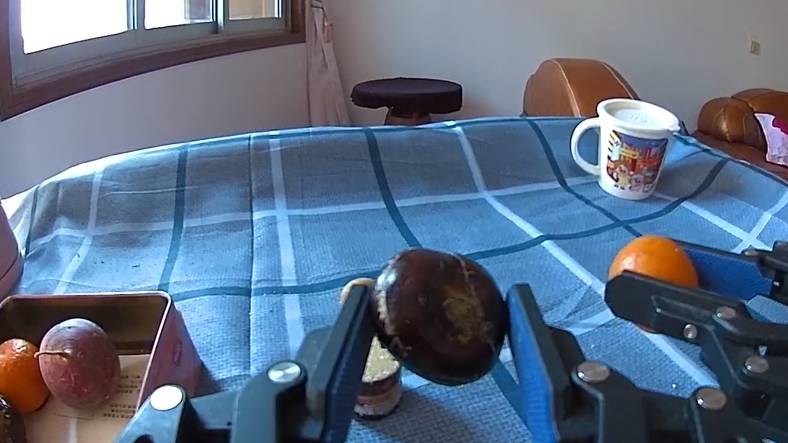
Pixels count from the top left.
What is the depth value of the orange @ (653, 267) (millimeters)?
137 millimeters
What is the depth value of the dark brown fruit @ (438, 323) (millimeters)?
103 millimeters
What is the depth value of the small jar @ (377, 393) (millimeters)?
172 millimeters
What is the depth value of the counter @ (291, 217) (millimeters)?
351 millimeters
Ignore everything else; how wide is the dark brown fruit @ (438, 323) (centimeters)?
3.9 centimeters
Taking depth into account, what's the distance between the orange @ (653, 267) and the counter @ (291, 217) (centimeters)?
30.4 centimeters
